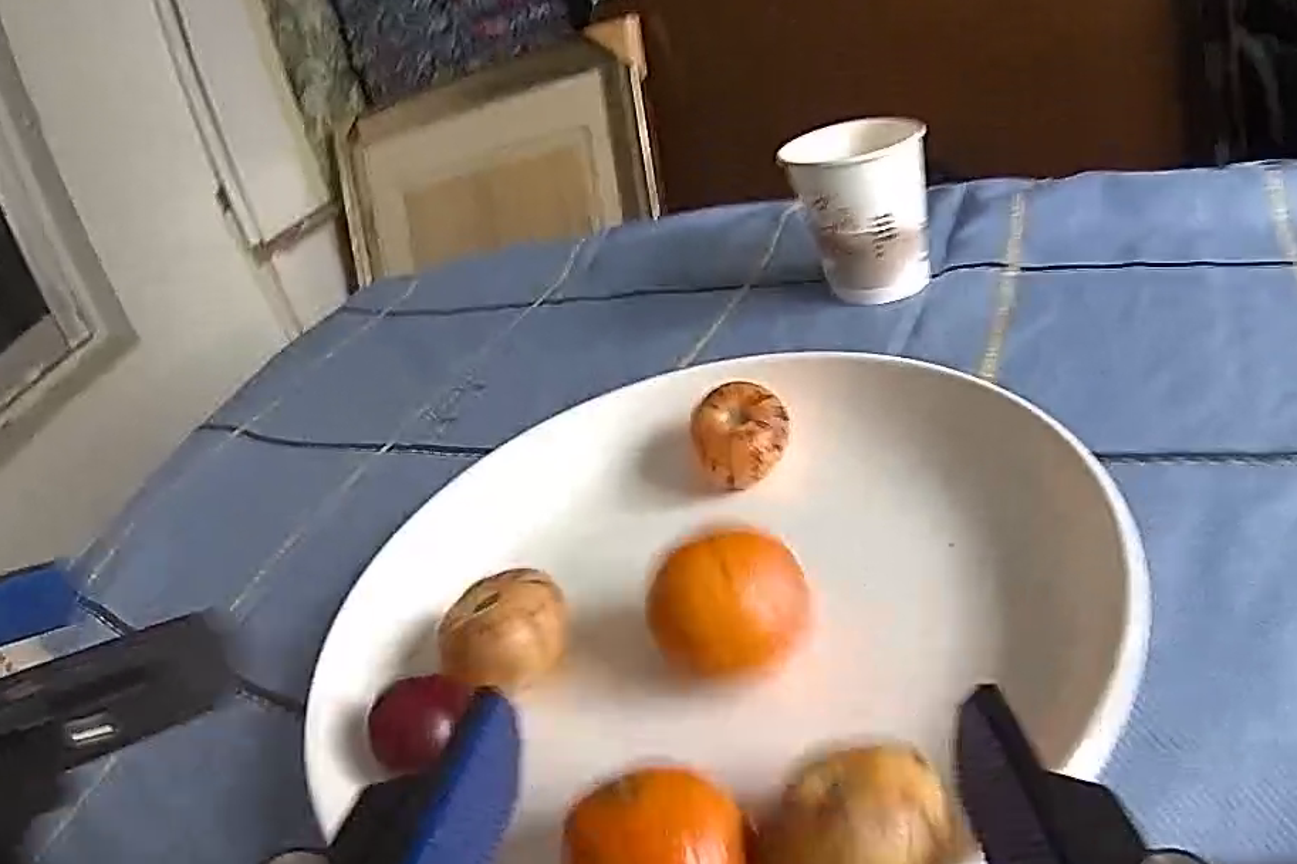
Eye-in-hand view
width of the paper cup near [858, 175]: 2.4 inches
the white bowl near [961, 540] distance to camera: 11.1 inches
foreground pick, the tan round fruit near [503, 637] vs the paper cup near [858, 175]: The tan round fruit
